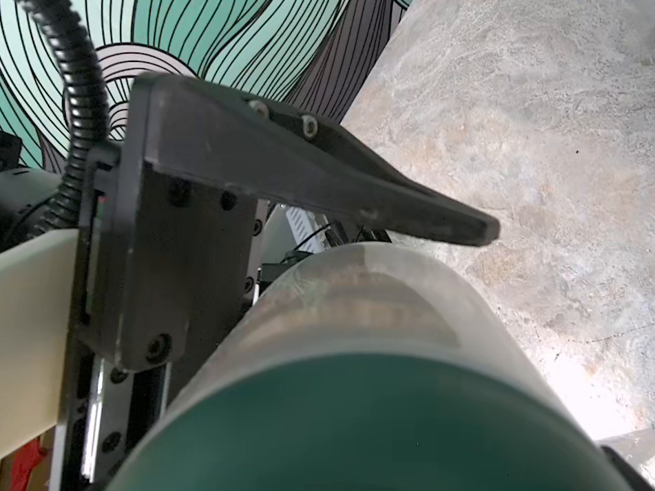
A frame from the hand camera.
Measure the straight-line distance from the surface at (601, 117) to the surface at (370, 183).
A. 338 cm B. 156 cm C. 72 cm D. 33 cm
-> D
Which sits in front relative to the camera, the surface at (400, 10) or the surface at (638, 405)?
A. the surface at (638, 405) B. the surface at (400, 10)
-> A
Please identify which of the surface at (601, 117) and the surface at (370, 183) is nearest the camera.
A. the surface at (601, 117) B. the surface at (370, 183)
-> B
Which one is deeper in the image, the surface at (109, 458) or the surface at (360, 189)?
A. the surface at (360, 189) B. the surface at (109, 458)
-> B
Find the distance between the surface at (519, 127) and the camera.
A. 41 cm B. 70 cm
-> A
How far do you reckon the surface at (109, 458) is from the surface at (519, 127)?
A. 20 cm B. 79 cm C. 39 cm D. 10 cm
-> C
